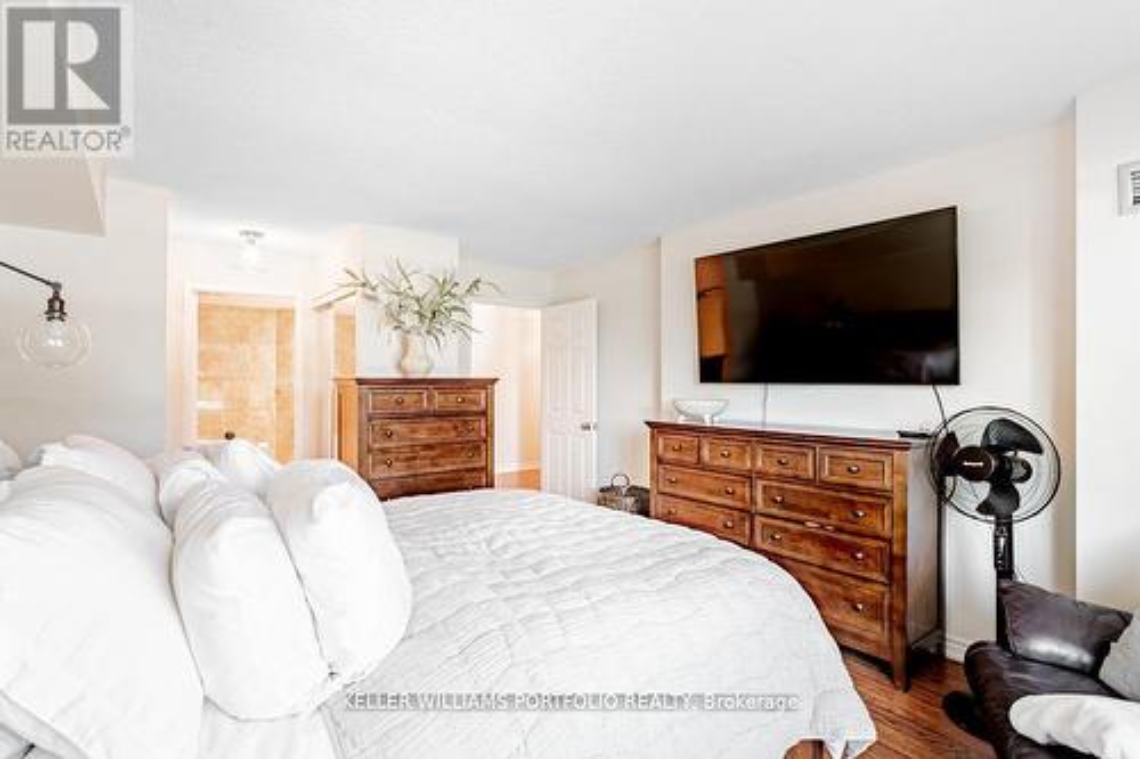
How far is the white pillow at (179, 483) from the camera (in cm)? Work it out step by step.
Opposite edges: (162, 518), (218, 469)
Actual span ≈ 20.2 cm
Apparent span = √((218 - 162)² + (518 - 469)²) = 74 px
Focal length ≈ 560 px
Distance = focal length × actual span / apparent span = 560 × 20.2 / 74 = 152.9 cm
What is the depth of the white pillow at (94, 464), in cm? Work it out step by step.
Opposite edges: (38, 449), (157, 497)
Actual span ≈ 34.3 cm
Apparent span = √((157 - 38)² + (497 - 449)²) = 128 px
Distance = focal length × actual span / apparent span = 560 × 34.3 / 128 = 150.1 cm
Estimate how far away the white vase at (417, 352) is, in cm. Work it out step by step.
Opposite edges: (415, 334), (415, 377)
Actual span ≈ 30.3 cm
Apparent span = 377 - 334 = 43 px
Distance = focal length × actual span / apparent span = 560 × 30.3 / 43 = 394.6 cm
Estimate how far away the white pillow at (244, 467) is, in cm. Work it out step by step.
Opposite edges: (197, 446), (265, 490)
Actual span ≈ 25.1 cm
Apparent span = √((265 - 197)² + (490 - 446)²) = 81 px
Distance = focal length × actual span / apparent span = 560 × 25.1 / 81 = 173.5 cm
